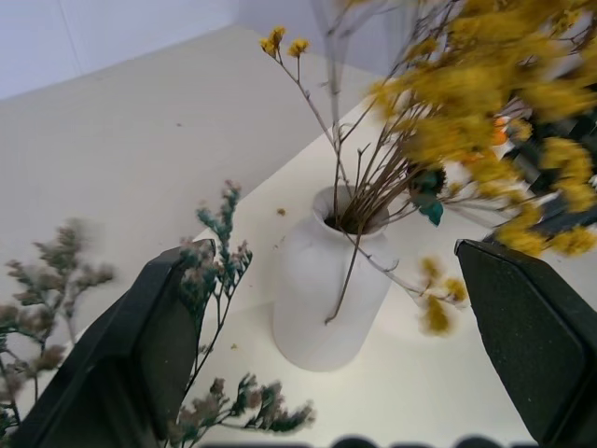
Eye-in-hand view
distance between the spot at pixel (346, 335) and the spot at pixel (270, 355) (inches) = 3
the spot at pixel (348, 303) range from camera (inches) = 9
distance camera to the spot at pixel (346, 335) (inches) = 10
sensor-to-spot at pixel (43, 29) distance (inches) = 20
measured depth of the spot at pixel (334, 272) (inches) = 9
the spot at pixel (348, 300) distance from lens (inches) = 9
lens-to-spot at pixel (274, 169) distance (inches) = 18
